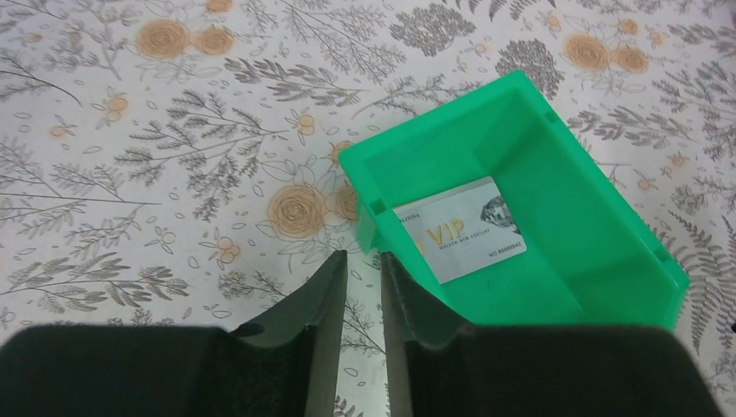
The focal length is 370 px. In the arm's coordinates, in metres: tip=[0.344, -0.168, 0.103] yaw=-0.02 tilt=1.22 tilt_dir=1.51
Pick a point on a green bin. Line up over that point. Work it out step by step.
Green bin: pixel (596, 273)
Going straight down, the gripper lands at: (351, 292)
Gap right in the picture: about 0.144 m
Gap up in the picture: about 0.007 m
Picture right, in the arm's axes = (cos(yaw), sin(yaw)) = (cos(-0.02), sin(-0.02)) = (1.000, -0.020)
Picture up, in the arm's axes = (-sin(yaw), cos(yaw)) = (0.020, 1.000)
Move = gap right * picture right + gap up * picture up = 0.144 * (1.000, -0.020) + 0.007 * (0.020, 1.000) = (0.144, 0.004) m
New position = tip + move = (0.344, -0.168) + (0.144, 0.004) = (0.488, -0.164) m
Distance to move = sqrt(0.144^2 + 0.004^2) = 0.144 m
Lined up before the move (within 0.02 m)? 0.144 >= 0.02, so no
